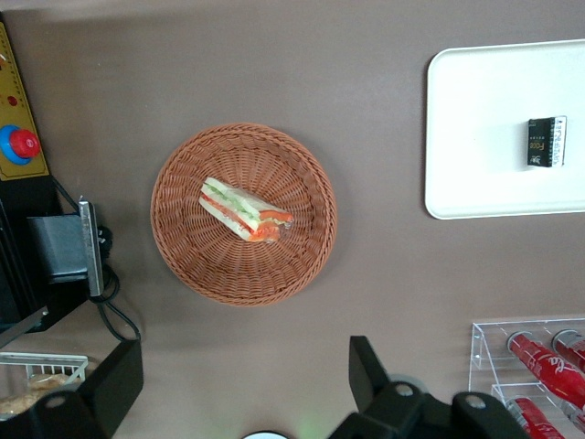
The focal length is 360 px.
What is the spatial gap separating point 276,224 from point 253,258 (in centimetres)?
11.5

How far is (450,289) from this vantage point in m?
0.64

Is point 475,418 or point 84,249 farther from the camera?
point 84,249

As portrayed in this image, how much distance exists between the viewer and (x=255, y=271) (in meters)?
0.62

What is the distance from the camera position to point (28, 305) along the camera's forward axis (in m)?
0.51

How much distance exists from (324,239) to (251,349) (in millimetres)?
275

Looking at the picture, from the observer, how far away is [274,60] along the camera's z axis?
1.821ft

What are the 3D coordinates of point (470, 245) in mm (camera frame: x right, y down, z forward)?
(306, 37, 616)

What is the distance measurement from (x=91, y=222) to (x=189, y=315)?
24.0 centimetres

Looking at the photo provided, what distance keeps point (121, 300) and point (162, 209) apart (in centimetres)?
21.8

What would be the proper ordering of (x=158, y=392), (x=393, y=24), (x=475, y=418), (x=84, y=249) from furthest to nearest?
(x=158, y=392) > (x=84, y=249) > (x=393, y=24) > (x=475, y=418)

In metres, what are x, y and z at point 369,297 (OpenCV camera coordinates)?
(0.136, 0.134, 0.644)

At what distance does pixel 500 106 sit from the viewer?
1.837 feet

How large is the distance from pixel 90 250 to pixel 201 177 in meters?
0.21

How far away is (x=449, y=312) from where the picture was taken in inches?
25.43

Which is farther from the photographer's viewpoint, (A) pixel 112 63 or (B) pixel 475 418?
(A) pixel 112 63

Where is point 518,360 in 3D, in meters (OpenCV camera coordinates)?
(0.422, 0.258, 0.665)

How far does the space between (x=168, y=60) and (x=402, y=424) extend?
0.61 metres

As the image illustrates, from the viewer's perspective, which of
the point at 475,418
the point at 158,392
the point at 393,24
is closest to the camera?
the point at 475,418

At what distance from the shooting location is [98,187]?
0.61 metres

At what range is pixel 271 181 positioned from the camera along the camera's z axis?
1.914 ft

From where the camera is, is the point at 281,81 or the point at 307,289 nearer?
the point at 281,81

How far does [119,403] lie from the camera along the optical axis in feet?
0.40
